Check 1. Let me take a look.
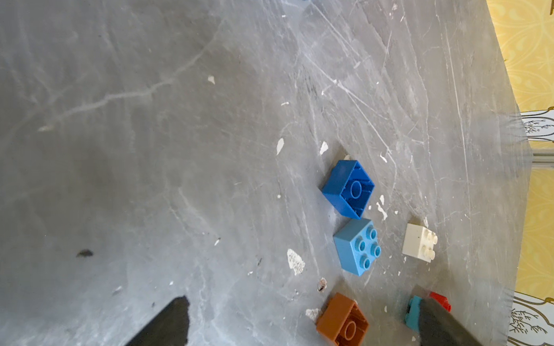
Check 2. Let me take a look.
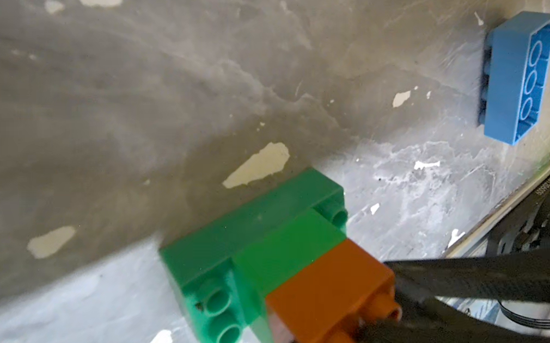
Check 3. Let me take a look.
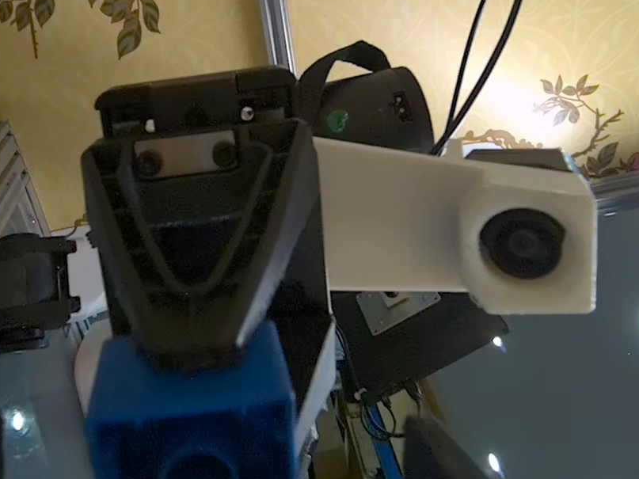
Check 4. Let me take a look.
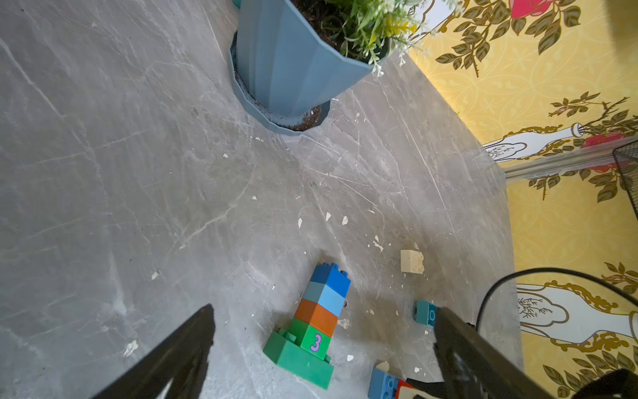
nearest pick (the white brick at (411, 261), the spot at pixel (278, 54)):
the spot at pixel (278, 54)
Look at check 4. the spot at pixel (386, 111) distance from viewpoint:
421 mm
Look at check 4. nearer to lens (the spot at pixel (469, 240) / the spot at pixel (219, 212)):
the spot at pixel (219, 212)
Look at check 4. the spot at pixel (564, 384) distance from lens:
557 mm
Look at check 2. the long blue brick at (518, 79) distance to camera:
179 mm
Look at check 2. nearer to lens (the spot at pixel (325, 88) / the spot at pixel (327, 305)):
the spot at pixel (327, 305)
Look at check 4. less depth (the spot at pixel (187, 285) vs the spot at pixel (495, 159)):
the spot at pixel (187, 285)
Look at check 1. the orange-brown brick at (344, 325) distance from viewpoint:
204 mm
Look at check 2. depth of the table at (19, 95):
87 mm
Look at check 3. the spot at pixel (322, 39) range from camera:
710 mm
